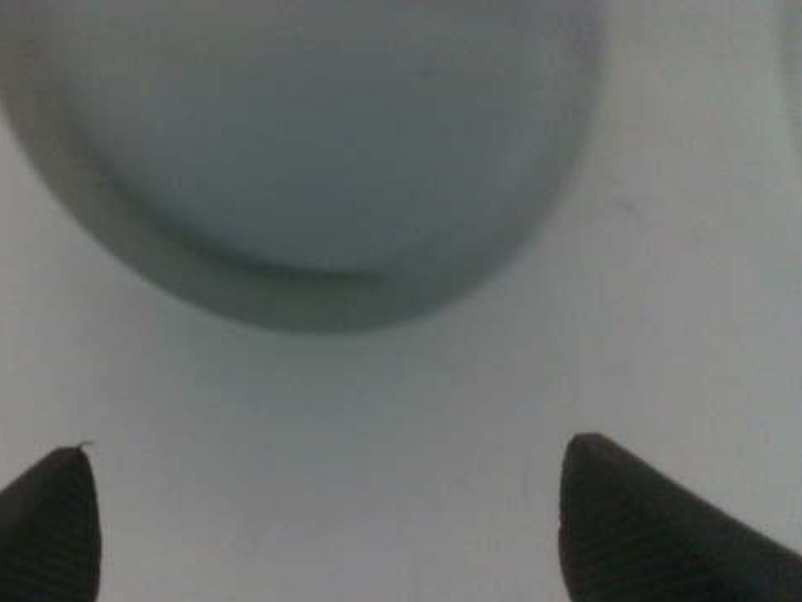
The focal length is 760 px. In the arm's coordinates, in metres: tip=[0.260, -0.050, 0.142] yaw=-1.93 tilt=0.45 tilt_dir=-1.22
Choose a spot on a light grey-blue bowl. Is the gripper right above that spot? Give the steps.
Light grey-blue bowl: at (295, 137)
Where the gripper would land: (181, 380)
Error right in the picture ≈ 0.038 m
Error up in the picture ≈ 0.074 m
Picture right, in the arm's axes = (cos(yaw), sin(yaw)) = (cos(-1.93), sin(-1.93)) = (-0.352, -0.936)
Picture up, in the arm's axes = (-sin(yaw), cos(yaw)) = (0.936, -0.352)
Move = error right * picture right + error up * picture up = 0.038 * (-0.352, -0.936) + 0.074 * (0.936, -0.352) = (0.056, -0.062) m
New position = tip + move = (0.260, -0.050) + (0.056, -0.062) = (0.316, -0.112) m
Distance to move = sqrt(0.056^2 + (-0.062)^2) = 0.084 m
Lined up (within 0.02 m)? 0.084 >= 0.02, so no
